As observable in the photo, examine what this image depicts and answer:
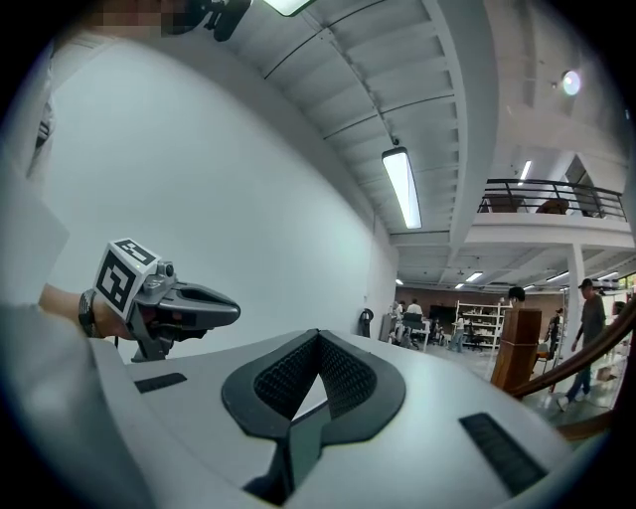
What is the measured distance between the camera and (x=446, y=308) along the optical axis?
166.17 inches

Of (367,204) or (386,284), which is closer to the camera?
(367,204)

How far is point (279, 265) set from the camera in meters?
0.868

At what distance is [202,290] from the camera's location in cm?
19.4

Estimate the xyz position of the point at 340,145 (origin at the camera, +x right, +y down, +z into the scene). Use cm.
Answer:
(20.9, -106.7, 126.4)

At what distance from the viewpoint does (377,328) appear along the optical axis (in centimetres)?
237.5

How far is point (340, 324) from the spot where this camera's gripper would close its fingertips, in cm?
146.8

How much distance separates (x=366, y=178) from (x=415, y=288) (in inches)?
206.76

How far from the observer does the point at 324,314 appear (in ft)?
3.967

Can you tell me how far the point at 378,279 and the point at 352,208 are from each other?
129.8cm

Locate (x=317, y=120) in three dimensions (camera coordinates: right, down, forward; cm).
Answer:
(-1.2, -116.4, 104.2)

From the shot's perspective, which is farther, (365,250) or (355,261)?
(365,250)

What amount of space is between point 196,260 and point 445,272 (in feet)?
17.728

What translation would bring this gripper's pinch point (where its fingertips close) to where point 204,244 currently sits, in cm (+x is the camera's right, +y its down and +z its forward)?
(-48.6, -10.0, 44.5)

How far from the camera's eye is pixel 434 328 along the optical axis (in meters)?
4.593

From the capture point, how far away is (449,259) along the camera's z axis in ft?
9.711

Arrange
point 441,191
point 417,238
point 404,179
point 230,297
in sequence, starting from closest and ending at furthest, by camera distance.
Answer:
point 230,297
point 404,179
point 441,191
point 417,238

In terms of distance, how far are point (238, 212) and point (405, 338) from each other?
11.240 ft

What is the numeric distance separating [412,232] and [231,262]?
2974mm

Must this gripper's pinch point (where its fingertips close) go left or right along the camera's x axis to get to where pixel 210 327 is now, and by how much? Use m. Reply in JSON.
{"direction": "left", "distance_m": 0.129}

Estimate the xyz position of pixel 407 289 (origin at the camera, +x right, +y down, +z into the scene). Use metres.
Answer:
(3.518, 1.374, 5.340)

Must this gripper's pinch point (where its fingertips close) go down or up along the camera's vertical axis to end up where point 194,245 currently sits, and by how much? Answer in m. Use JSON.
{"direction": "up", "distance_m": 0.095}

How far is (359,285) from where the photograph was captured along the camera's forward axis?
68.09 inches

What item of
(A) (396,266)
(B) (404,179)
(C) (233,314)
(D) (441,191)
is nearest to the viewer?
(C) (233,314)

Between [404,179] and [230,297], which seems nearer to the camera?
[230,297]

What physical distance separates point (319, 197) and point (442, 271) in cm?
472.1

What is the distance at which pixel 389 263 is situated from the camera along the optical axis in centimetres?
284.5
